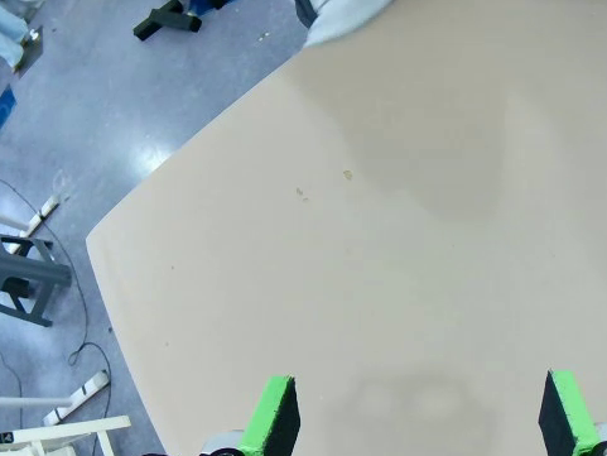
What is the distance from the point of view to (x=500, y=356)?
38.5 cm

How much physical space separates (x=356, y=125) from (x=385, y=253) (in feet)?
0.493

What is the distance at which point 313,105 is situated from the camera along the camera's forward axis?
1.740 feet

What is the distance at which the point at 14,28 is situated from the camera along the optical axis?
248.7 cm

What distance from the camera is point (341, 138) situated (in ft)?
1.659

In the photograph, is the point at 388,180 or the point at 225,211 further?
the point at 225,211

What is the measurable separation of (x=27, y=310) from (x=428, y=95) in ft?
7.139

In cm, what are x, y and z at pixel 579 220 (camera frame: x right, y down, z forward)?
(26.3, -0.8, 38.1)

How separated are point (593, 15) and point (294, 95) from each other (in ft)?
1.244

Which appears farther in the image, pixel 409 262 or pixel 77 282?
pixel 77 282

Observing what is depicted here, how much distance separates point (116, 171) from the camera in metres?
1.900

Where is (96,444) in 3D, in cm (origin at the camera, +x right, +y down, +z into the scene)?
(-85.9, 86.5, 158.5)

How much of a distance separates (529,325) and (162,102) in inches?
71.94

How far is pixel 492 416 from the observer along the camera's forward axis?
14.71 inches

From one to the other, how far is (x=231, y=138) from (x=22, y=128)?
98.81 inches

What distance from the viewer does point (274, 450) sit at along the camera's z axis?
0.106m

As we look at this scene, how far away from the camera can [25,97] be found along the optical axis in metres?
2.473

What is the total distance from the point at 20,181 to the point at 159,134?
1.099 meters

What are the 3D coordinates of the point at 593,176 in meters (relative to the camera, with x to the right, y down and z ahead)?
(0.284, -0.053, 0.383)

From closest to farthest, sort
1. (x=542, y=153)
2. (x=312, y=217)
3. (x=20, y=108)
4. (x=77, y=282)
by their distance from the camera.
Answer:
(x=542, y=153) → (x=312, y=217) → (x=77, y=282) → (x=20, y=108)

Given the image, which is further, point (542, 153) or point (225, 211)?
point (225, 211)

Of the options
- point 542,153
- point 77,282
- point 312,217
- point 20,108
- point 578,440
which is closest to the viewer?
point 578,440

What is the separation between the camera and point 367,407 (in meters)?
0.424
